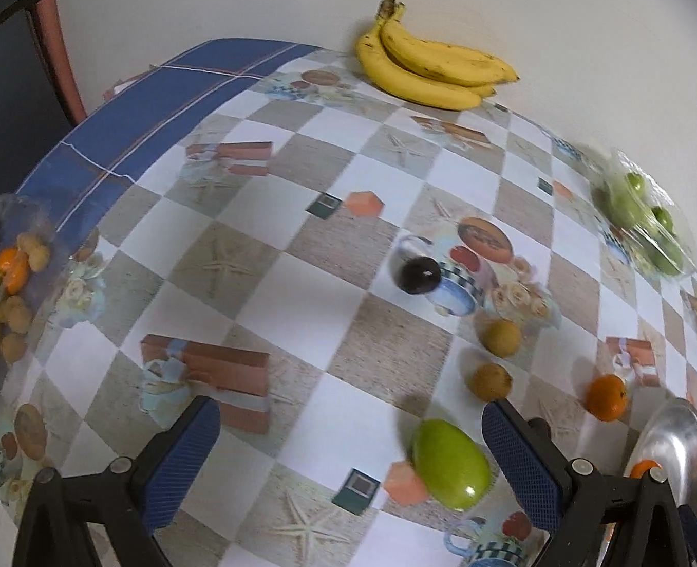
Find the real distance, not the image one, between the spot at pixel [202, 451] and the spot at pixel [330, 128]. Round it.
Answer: Somewhere around 30 cm.
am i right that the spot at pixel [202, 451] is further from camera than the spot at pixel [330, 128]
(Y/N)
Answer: N.
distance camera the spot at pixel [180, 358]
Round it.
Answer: 18 cm.
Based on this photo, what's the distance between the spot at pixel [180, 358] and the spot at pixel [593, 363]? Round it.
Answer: That's roughly 32 cm.
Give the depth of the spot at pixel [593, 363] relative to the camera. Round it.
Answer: Approximately 20 cm.
